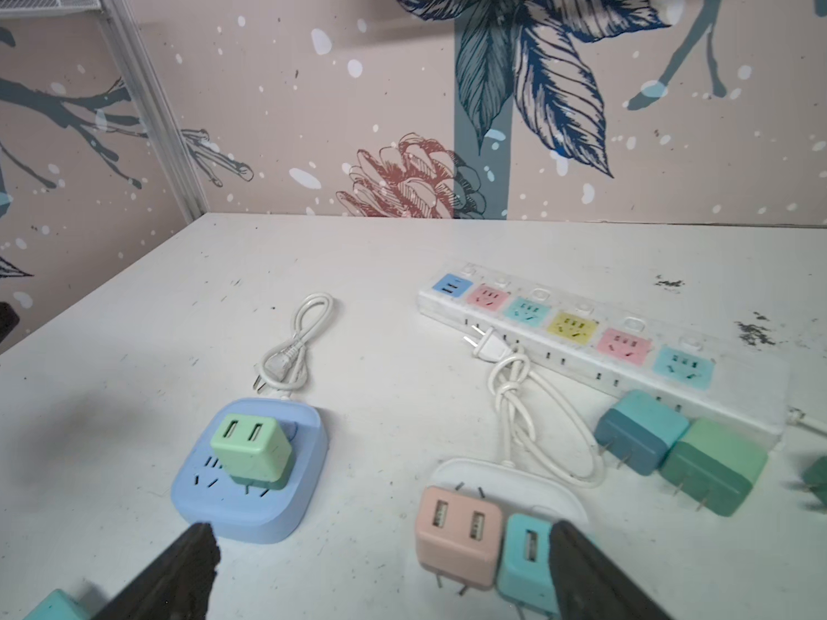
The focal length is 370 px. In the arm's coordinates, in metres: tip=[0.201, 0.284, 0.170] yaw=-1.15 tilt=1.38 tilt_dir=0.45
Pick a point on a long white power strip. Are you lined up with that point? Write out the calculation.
Long white power strip: at (613, 349)
Spot straight below the gripper: below the picture
Error right in the picture ~ 0.178 m
Error up in the picture ~ 0.190 m
Picture right, in the arm's axes = (cos(yaw), sin(yaw)) = (cos(-1.15), sin(-1.15)) = (0.408, -0.913)
Picture up, in the arm's axes = (-sin(yaw), cos(yaw)) = (0.913, 0.408)
Move = error right * picture right + error up * picture up = 0.178 * (0.408, -0.913) + 0.190 * (0.913, 0.408) = (0.246, -0.085) m
Goal = tip + move = (0.201, 0.284) + (0.246, -0.085) = (0.447, 0.199) m
Distance to move = sqrt(0.246**2 + (-0.085)**2) = 0.260 m
Lined up (within 0.02 m)? 0.260 >= 0.02, so no
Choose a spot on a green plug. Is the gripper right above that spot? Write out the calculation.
Green plug: at (251, 448)
Spot straight below the gripper: below the picture
Error right in the picture ~ -0.092 m
Error up in the picture ~ 0.095 m
Picture right, in the arm's axes = (cos(yaw), sin(yaw)) = (cos(-1.15), sin(-1.15)) = (0.408, -0.913)
Picture up, in the arm's axes = (-sin(yaw), cos(yaw)) = (0.913, 0.408)
Move = error right * picture right + error up * picture up = -0.092 * (0.408, -0.913) + 0.095 * (0.913, 0.408) = (0.049, 0.123) m
Goal = tip + move = (0.201, 0.284) + (0.049, 0.123) = (0.250, 0.407) m
Distance to move = sqrt(0.049**2 + 0.123**2) = 0.132 m
Lined up (within 0.02 m)? 0.132 >= 0.02, so no
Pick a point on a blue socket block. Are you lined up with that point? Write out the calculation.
Blue socket block: at (639, 432)
Spot straight below the gripper: below the picture
Error right in the picture ~ 0.162 m
Error up in the picture ~ 0.116 m
Picture right, in the arm's axes = (cos(yaw), sin(yaw)) = (cos(-1.15), sin(-1.15)) = (0.408, -0.913)
Picture up, in the arm's axes = (-sin(yaw), cos(yaw)) = (0.913, 0.408)
Move = error right * picture right + error up * picture up = 0.162 * (0.408, -0.913) + 0.116 * (0.913, 0.408) = (0.172, -0.101) m
Goal = tip + move = (0.201, 0.284) + (0.172, -0.101) = (0.373, 0.183) m
Distance to move = sqrt(0.172**2 + (-0.101)**2) = 0.199 m
Lined up (within 0.02 m)? 0.199 >= 0.02, so no
